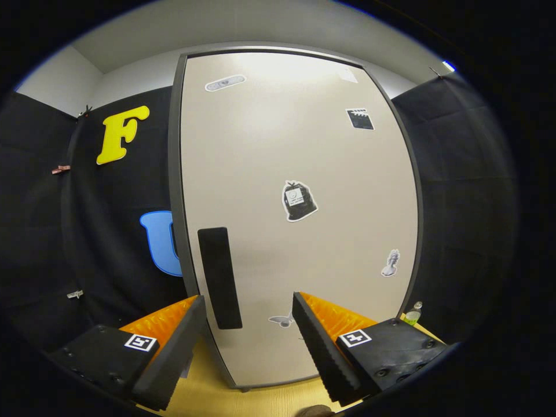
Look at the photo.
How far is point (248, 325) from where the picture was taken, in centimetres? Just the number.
20.7
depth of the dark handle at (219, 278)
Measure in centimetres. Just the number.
20.3
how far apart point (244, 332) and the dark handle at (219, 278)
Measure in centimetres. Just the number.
10.4
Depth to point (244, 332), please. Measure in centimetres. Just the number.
20.6
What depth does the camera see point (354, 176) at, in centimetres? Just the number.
23.6
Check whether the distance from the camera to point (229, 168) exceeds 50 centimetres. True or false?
false
